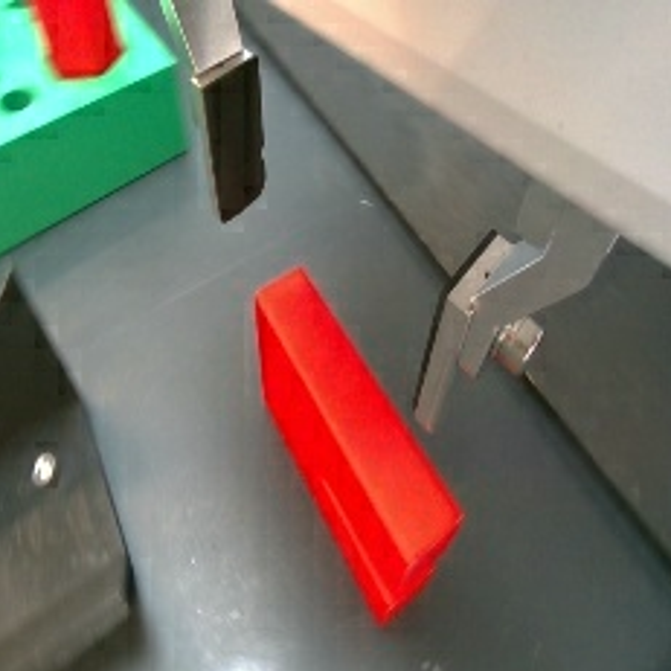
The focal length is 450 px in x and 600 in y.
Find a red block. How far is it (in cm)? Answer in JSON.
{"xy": [79, 36], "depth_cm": 27.0}
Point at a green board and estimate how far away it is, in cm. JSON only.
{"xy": [24, 149], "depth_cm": 26.3}
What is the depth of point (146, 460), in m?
0.224
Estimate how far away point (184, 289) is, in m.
0.273
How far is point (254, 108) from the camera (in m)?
0.155
